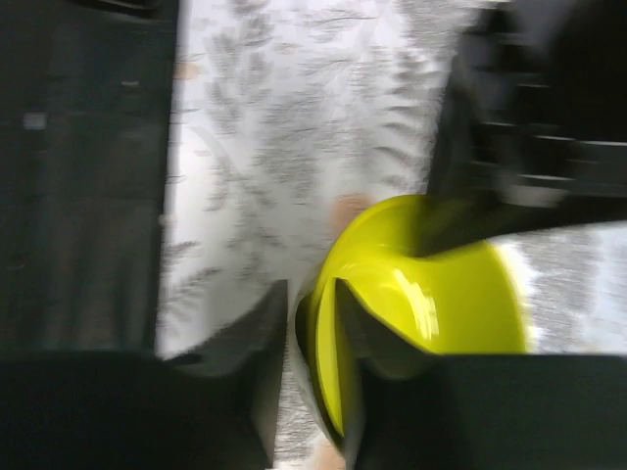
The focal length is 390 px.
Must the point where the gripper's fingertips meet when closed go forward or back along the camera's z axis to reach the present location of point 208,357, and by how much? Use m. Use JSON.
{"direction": "back", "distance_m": 0.074}

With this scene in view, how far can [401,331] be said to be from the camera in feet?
0.632

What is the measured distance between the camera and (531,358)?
0.112 ft

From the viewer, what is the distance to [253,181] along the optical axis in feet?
0.754

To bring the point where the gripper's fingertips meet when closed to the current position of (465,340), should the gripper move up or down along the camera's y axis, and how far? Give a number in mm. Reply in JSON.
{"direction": "down", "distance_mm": 31}

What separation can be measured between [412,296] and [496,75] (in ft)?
0.374

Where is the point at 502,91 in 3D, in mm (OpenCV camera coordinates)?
(52, -41, 105)

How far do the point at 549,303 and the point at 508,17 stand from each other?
0.247 metres

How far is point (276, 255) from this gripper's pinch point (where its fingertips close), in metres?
0.083

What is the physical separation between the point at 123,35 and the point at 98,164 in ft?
0.251

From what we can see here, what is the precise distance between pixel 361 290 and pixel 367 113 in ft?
0.448

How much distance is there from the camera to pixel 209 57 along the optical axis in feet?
0.755

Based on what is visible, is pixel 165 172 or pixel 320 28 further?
pixel 320 28

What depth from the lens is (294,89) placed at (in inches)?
9.69

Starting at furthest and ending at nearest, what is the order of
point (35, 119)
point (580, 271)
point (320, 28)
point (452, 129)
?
point (580, 271), point (320, 28), point (35, 119), point (452, 129)

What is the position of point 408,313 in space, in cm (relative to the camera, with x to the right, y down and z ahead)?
(4.8, 3.8, 19.4)

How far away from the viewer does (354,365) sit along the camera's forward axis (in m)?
0.086

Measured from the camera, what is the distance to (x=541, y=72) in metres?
0.103

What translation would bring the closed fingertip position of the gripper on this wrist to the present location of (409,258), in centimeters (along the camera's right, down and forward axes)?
(4.8, -1.0, 3.9)

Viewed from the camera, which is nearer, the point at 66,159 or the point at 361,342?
the point at 361,342

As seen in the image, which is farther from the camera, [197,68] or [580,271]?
[580,271]

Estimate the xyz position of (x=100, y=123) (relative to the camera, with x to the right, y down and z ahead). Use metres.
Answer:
(-0.115, -0.062, 0.206)

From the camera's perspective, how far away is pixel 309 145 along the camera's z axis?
0.245 m

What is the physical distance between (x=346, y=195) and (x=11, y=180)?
0.595ft

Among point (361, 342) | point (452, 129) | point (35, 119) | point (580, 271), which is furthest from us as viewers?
point (580, 271)

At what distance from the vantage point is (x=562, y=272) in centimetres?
30.5
